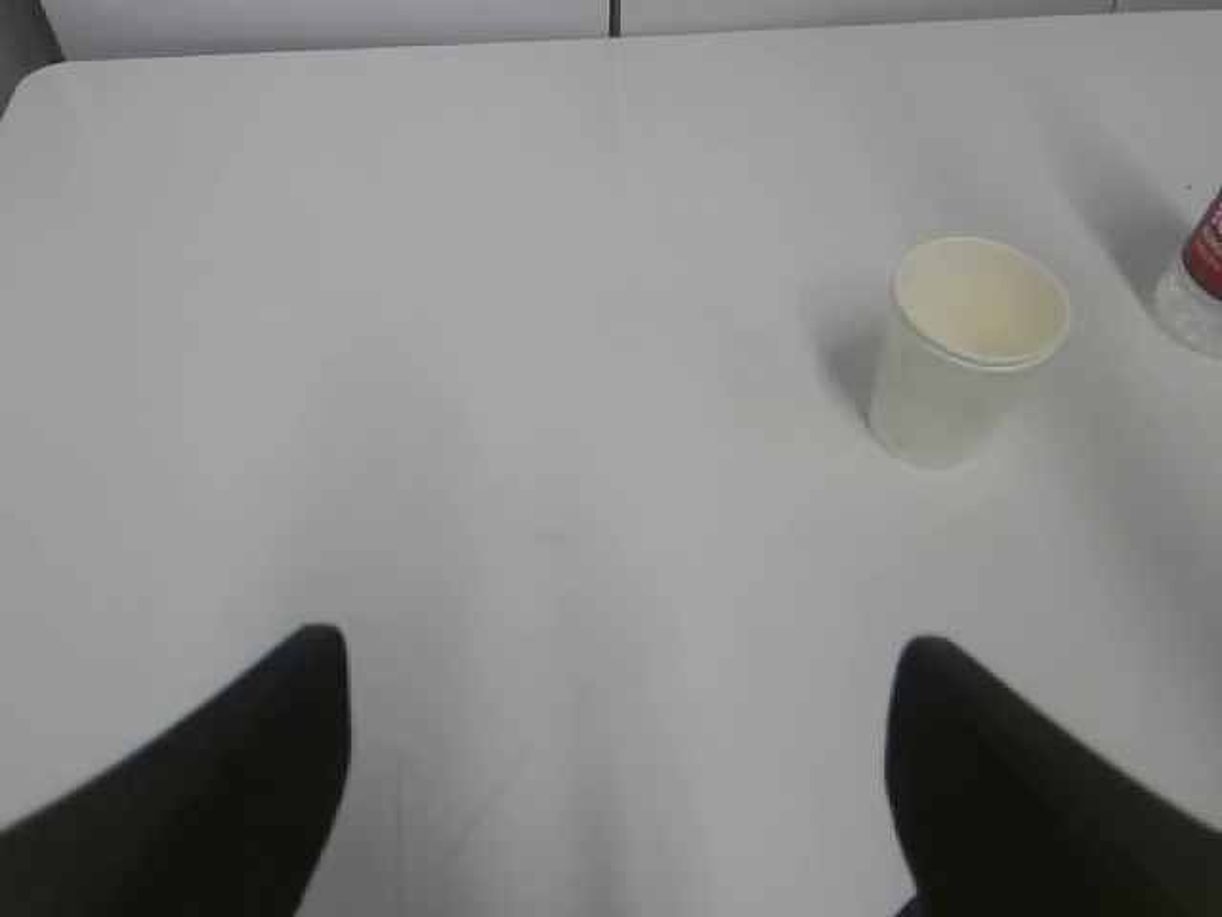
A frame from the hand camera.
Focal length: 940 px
- If the robot turns its camera a little to the right, does the cup move toward the middle of the view?
1: no
2: yes
- 2
- Which side of the image has the bottle located at (1186, 306) in it, left or right?
1: left
2: right
- 2
- Which way, left or right, should you tell someone standing behind the camera and facing the same way to turn so the cup is straight ahead?
1: left
2: right
- 2
- Should the camera swing right or left to carry the bottle located at (1186, 306) away from the centre of the view?
1: right
2: left
- 2
